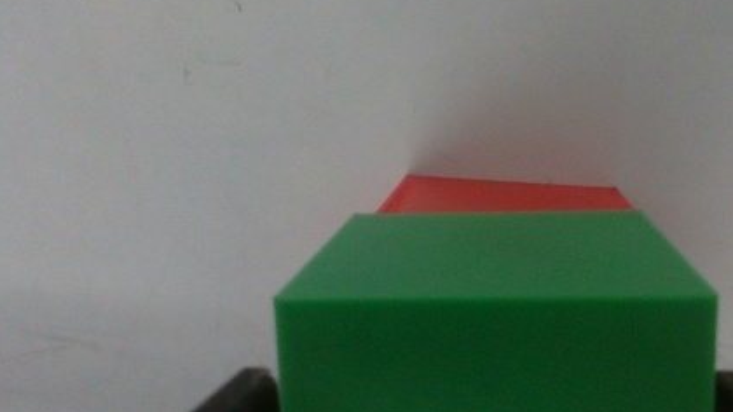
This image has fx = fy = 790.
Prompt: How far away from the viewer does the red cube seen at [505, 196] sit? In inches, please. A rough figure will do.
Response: 7in

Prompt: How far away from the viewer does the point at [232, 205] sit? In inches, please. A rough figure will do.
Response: 8in

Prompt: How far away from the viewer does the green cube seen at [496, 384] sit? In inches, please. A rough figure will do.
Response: 4in

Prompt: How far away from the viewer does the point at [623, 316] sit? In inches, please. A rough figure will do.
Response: 4in

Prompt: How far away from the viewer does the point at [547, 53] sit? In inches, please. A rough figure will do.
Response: 7in

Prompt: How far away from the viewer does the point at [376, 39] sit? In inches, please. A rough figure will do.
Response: 7in

